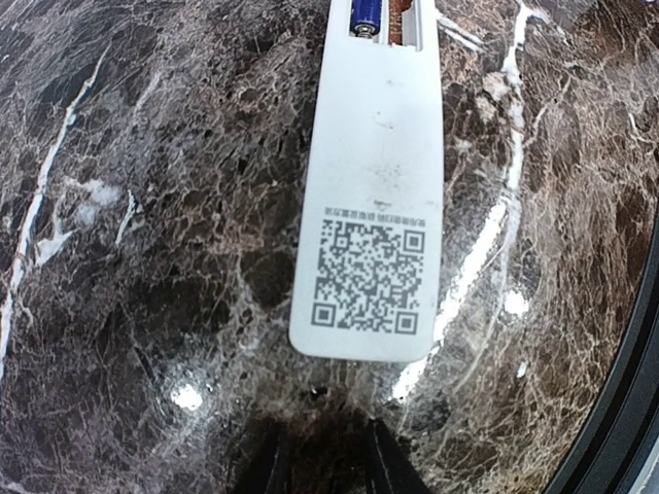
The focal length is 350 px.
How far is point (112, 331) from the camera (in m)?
0.098
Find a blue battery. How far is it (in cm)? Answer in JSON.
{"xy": [369, 28], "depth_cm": 9.6}
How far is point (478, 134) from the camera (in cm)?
11.1
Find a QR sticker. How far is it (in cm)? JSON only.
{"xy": [369, 275], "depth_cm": 8.2}
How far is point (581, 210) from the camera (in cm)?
10.8
